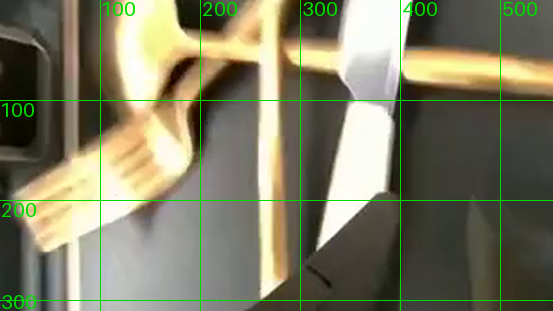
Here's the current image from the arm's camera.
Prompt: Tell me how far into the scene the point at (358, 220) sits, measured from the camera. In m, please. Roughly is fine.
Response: 0.09 metres

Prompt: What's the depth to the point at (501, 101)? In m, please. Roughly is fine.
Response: 0.14 metres

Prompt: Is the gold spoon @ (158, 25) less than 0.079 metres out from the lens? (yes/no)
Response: no

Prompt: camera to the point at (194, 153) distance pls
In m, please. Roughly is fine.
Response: 0.18 metres

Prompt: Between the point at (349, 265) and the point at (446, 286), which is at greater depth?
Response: the point at (446, 286)

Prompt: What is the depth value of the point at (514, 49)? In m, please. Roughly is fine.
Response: 0.14 metres

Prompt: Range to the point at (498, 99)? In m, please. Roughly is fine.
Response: 0.14 metres

